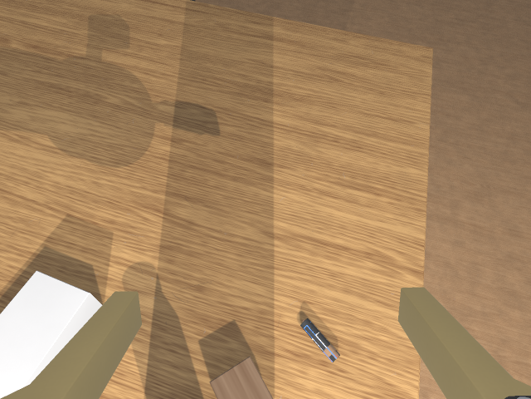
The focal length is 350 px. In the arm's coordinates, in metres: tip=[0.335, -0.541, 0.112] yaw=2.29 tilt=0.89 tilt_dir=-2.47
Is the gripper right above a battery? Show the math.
Battery: at (319, 340)
Going straight down, the gripper lands at: (257, 388)
Offset right in the image ≈ 0.059 m
Offset up in the image ≈ 0.044 m
Image right, in the arm's axes = (cos(yaw), sin(yaw)) = (cos(2.29), sin(2.29)) = (-0.659, 0.752)
Image up, in the arm's axes = (-sin(yaw), cos(yaw)) = (-0.752, -0.659)
Move = offset right × image right + offset up × image up = 0.059 × (-0.659, 0.752) + 0.044 × (-0.752, -0.659) = (-0.072, 0.015) m
New position = tip + move = (0.335, -0.541) + (-0.072, 0.015) = (0.263, -0.526) m
Length of the move = √((-0.072)² + 0.015²) = 0.074 m
Lined up (within 0.02 m)? 0.074 ≥ 0.02, so no
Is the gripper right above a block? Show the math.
Block: at (241, 382)
Going straight down, the gripper lands at: (257, 388)
Offset right in the image ≈ -0.014 m
Offset up in the image ≈ 0.004 m
Image right, in the arm's axes = (cos(yaw), sin(yaw)) = (cos(2.29), sin(2.29)) = (-0.659, 0.752)
Image up, in the arm's axes = (-sin(yaw), cos(yaw)) = (-0.752, -0.659)
Move = offset right × image right + offset up × image up = -0.014 × (-0.659, 0.752) + 0.004 × (-0.752, -0.659) = (0.006, -0.013) m
New position = tip + move = (0.335, -0.541) + (0.006, -0.013) = (0.341, -0.554) m
Length of the move = √(0.006² + (-0.013)²) = 0.014 m
Lined up (within 0.02 m)? 0.014 < 0.02, so yes
